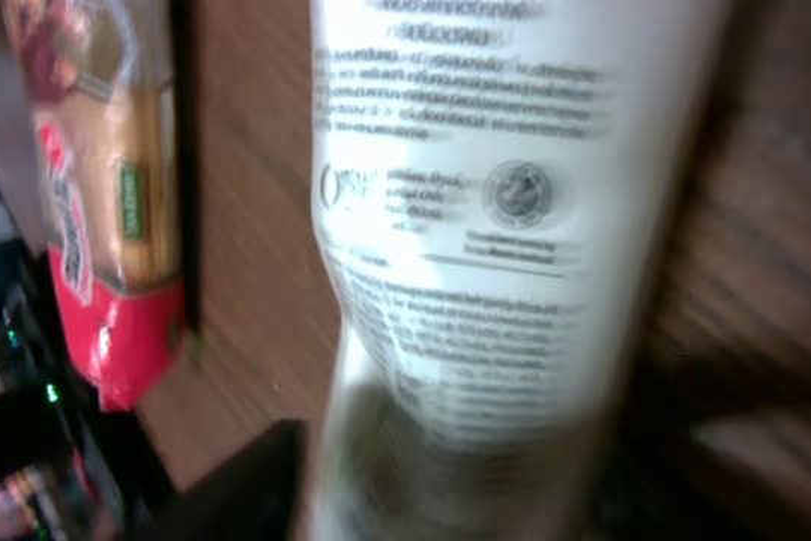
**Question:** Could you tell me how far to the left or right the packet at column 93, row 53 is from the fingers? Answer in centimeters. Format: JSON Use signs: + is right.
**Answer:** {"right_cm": -11.6}

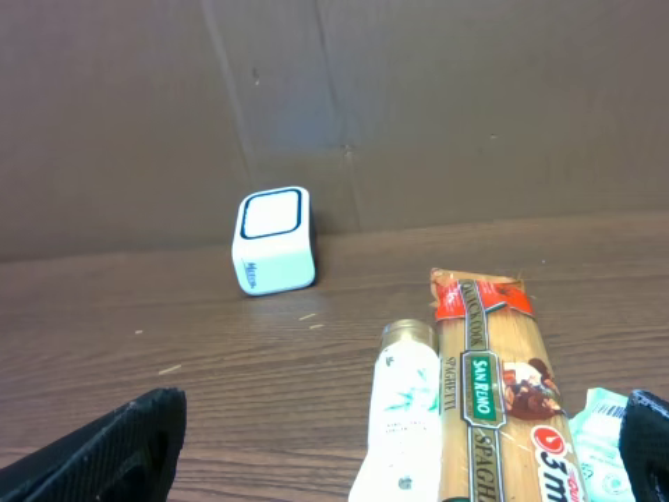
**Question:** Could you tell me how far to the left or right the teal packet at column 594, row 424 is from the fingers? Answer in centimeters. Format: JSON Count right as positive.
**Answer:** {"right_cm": 12.0}

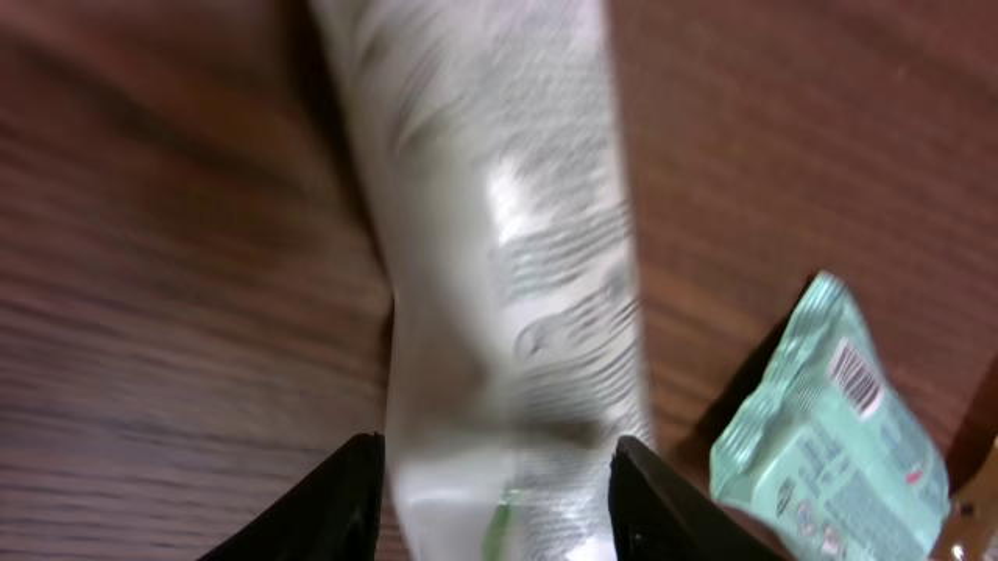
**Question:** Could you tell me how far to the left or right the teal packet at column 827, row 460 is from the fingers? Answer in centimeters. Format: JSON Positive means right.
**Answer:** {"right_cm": 11.3}

